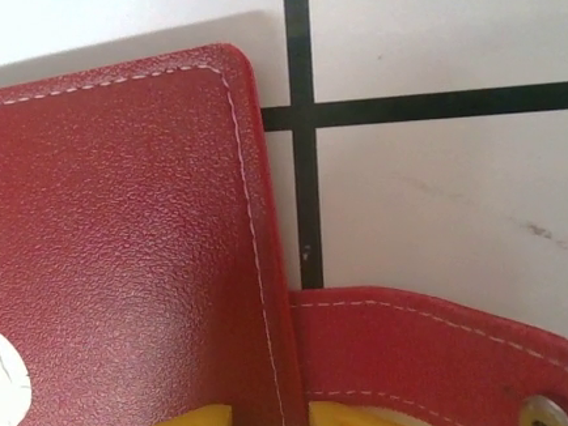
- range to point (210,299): 0.085 m
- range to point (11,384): 0.098 m
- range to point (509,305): 0.083 m
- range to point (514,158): 0.080 m
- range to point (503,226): 0.082 m
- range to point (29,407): 0.098 m
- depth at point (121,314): 0.089 m
